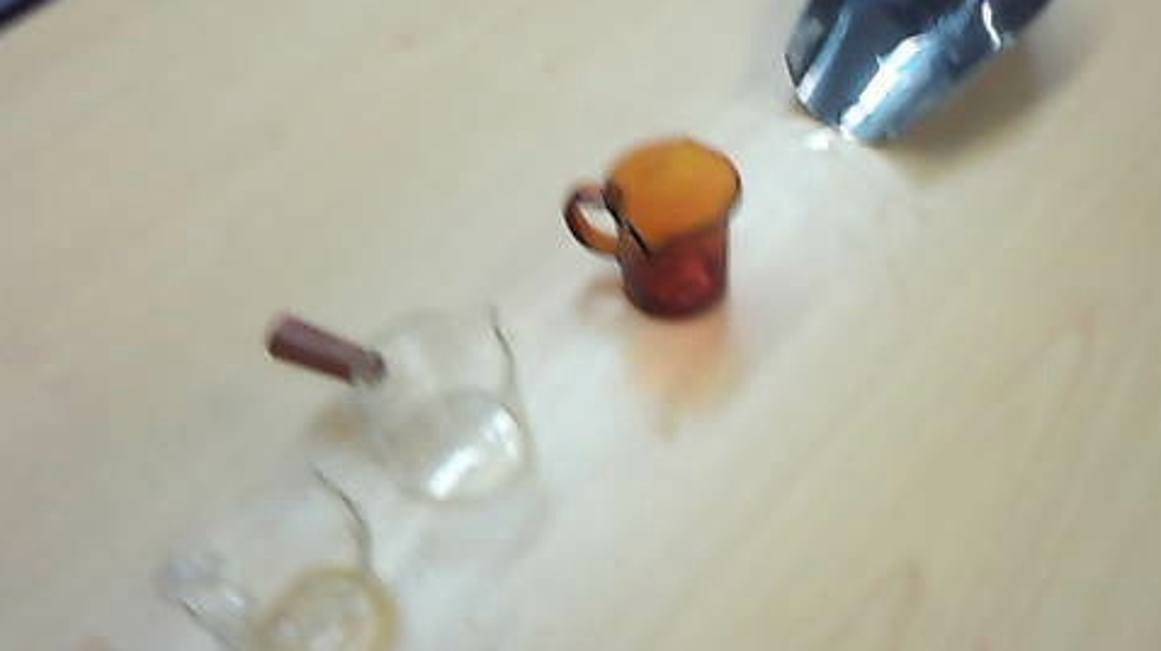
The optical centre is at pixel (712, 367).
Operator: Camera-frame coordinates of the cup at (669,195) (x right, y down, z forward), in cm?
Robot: [-1.9, -7.4, 47.5]
